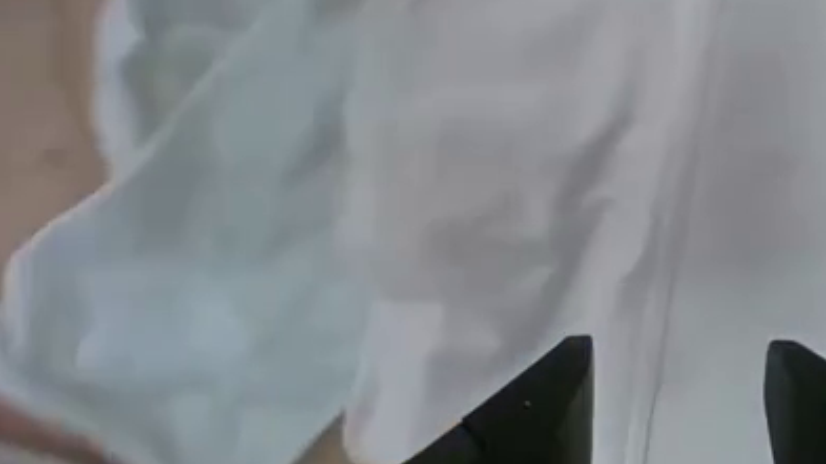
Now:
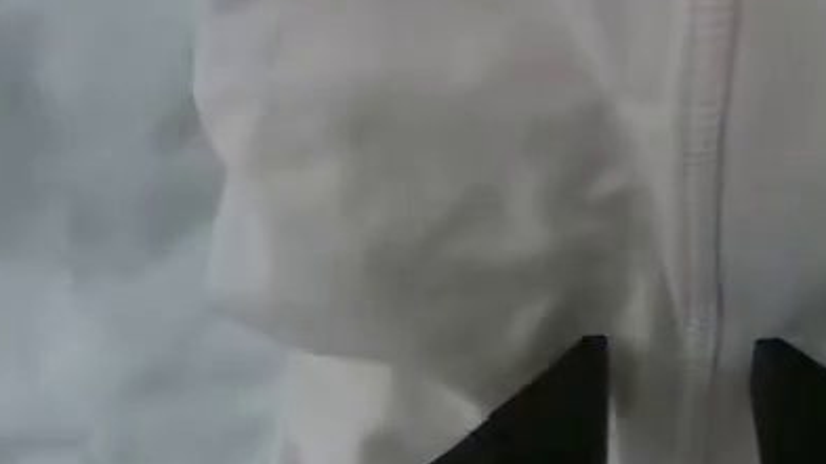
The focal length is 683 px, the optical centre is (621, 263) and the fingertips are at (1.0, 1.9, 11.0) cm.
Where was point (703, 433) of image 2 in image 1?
[654, 374]
